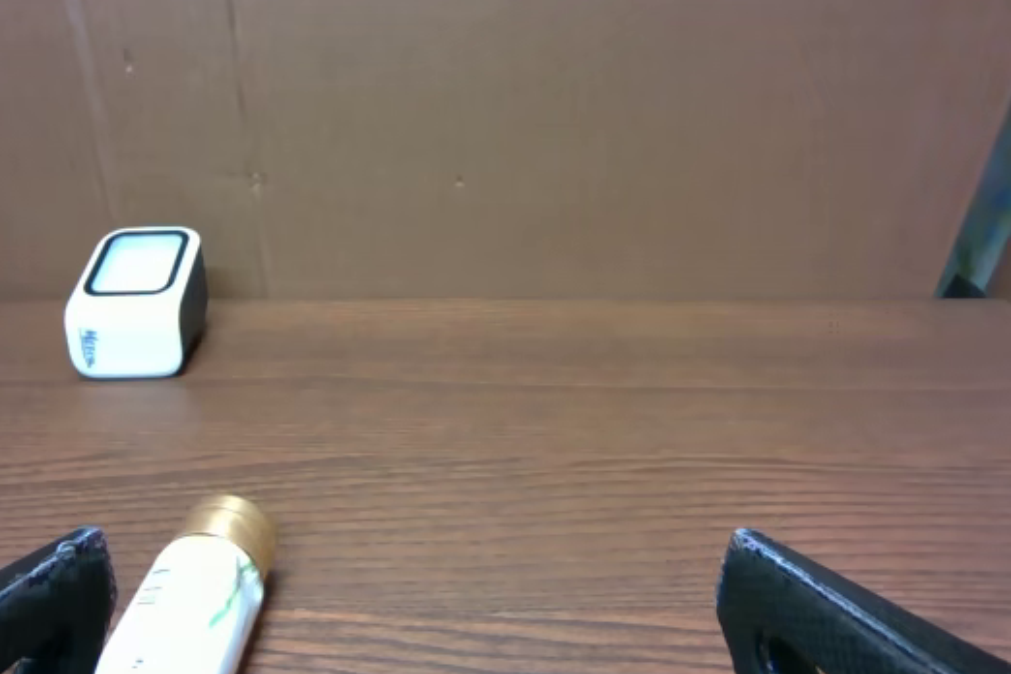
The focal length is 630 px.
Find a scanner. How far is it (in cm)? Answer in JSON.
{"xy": [136, 303], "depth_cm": 48.4}
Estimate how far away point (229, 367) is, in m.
0.517
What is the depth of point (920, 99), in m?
0.544
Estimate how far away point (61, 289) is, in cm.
65.5
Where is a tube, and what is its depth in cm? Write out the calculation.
Location: (186, 597)
Endpoints: (144, 580), (253, 626)
Size in pixels = sqrt((253 - 144)**2 + (626 - 580)**2) = 118 px
True size ~ 5.0 cm
Distance from the camera = focal length * true size / size in pixels = 630 * 5.0 / 118 = 26.7 cm
